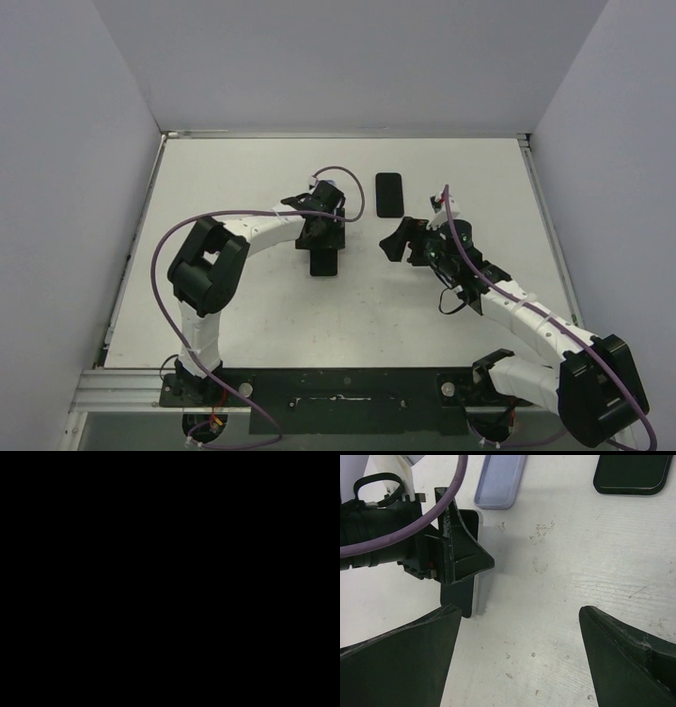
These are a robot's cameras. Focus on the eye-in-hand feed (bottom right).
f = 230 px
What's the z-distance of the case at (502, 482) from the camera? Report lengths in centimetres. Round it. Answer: That's 35cm.
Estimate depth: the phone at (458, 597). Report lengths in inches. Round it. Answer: The phone at (458, 597) sits about 13in away.
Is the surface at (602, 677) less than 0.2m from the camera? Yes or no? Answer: yes
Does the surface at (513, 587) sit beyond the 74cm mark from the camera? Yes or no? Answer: no
